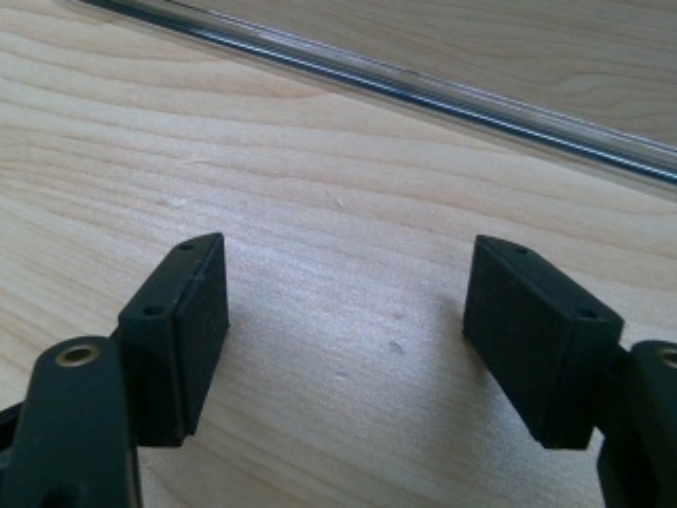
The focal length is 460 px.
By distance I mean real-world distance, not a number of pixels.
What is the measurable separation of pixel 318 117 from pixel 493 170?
5.3 centimetres

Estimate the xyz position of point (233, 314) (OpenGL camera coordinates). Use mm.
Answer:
(-25, -14, -106)

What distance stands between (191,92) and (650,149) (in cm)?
13.7

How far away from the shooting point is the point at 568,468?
94 mm

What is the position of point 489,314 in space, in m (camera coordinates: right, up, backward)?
(0.028, -0.011, -0.088)

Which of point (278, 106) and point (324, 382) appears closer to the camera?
point (324, 382)

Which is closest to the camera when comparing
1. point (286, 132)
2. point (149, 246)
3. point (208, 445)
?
point (208, 445)

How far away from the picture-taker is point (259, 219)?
11.9 cm

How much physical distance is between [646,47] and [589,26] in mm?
19

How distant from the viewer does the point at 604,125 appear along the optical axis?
141mm

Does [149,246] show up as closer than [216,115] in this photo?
Yes

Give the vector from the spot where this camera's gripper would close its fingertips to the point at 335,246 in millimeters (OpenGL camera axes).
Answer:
(-3, 8, -4)

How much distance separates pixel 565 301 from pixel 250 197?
3.14 inches

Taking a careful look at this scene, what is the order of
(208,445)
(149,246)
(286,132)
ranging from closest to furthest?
(208,445) < (149,246) < (286,132)

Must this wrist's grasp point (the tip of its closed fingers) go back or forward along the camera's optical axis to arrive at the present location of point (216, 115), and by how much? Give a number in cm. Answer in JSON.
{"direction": "forward", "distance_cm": 2.3}

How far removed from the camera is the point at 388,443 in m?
0.094

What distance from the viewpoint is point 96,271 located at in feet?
0.357

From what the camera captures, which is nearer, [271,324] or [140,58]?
[271,324]

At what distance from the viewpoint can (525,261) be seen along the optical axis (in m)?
0.085

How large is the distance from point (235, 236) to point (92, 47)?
9.2 centimetres

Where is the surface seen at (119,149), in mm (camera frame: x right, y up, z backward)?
(-63, 30, -128)

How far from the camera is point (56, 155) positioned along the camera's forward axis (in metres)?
0.126

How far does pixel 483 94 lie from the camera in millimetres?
145

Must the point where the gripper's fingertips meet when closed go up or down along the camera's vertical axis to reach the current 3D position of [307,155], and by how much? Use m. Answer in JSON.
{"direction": "up", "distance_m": 0.034}

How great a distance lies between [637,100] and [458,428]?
0.118 m

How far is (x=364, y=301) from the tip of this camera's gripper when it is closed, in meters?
0.007

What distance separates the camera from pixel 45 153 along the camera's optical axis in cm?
12.6
